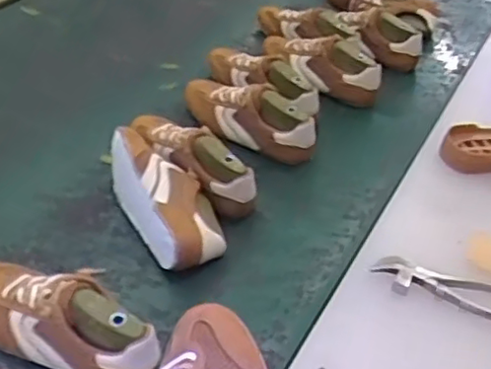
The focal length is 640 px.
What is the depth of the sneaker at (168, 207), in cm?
82.3
